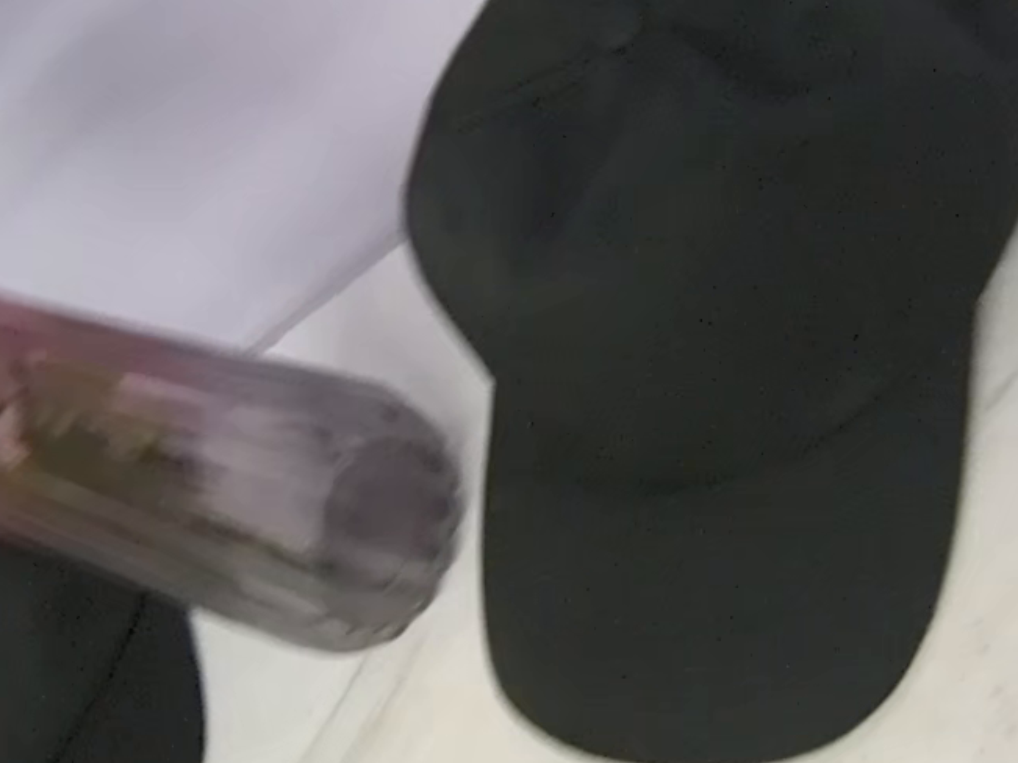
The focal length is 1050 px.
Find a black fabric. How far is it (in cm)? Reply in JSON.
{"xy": [745, 88], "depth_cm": 26.6}
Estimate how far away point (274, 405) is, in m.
0.369
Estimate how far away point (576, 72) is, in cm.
29.8
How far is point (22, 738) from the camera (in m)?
0.512
